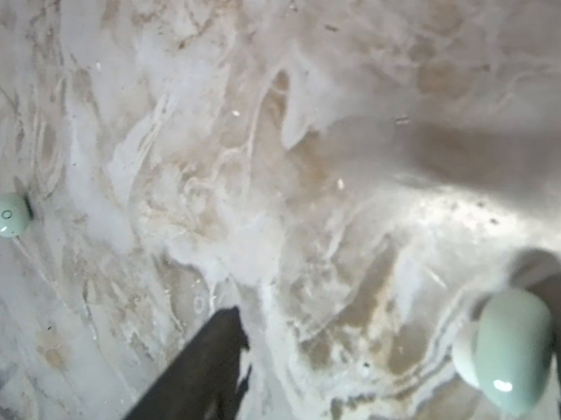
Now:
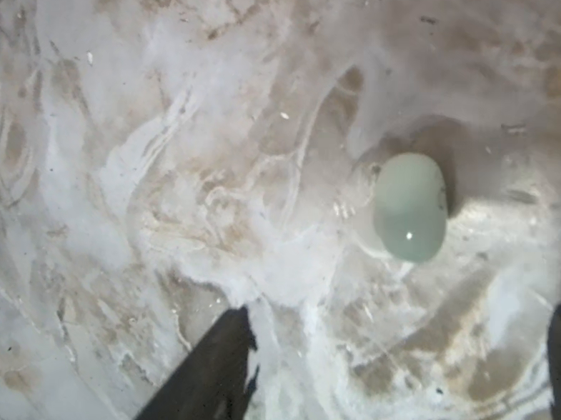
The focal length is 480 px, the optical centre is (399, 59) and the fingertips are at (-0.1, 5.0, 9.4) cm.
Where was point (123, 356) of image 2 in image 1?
[131, 334]
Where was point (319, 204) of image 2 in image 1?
[265, 191]
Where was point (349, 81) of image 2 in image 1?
[279, 82]
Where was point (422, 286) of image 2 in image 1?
[345, 265]
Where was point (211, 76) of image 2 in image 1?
[183, 80]
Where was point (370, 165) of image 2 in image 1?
[299, 155]
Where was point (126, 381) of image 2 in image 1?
[134, 357]
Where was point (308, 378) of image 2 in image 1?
[267, 354]
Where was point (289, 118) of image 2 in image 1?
[239, 115]
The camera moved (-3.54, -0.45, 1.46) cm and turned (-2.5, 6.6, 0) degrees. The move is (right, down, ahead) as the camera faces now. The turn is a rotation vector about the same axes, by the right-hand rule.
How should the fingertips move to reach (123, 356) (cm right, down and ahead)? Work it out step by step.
Same point in image 1: (131, 334)
Lens distortion: small
With the camera's turn undone = (131, 334) rotated by (2.5, -6.6, 0) degrees = (61, 326)
Disparity in x = 61 − 123 = -62 px
Pixels from centre = 61 − 399 = -338 px
Depth = (focal length × move right − pixels from centre × move ahead) ÷ disparity = (480 × (-3.54) − (-338) × 1.46) ÷ (-62) = (-1699.2 − (-493.48)) ÷ (-62) = -1205.72 ÷ (-62) = 19.4 cm
Right of the camera ≈ -11.1 cm
Down from the camera ≈ 11.2 cm
Offset = (right, down, depth) − fingertips = (-11.1, 11.2, 19.4) − (-0.1, 5.0, 9.4) = (-11.0, 6.2, 10.0) cm
Between the fingers? no
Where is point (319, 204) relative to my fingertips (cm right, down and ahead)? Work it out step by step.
Same point in image 1: (265, 191)
Lens distortion: small
With the camera's turn undone = (265, 191) rotated by (2.5, -6.6, 0) degrees = (205, 173)
Disparity in x = 205 − 319 = -114 px
Pixels from centre = 205 − 399 = -194 px
Depth = (focal length × move right − pixels from centre × move ahead) ÷ disparity = (480 × (-3.54) − (-194) × 1.46) ÷ (-114) = (-1699.2 − (-283.24)) ÷ (-114) = -1415.96 ÷ (-114) = 12.4 cm
Right of the camera ≈ -2.1 cm
Down from the camera ≈ 3.5 cm
Offset = (right, down, depth) − fingertips = (-2.1, 3.5, 12.4) − (-0.1, 5.0, 9.4) = (-2.0, -1.5, 3.0) cm
Between the fingers? no
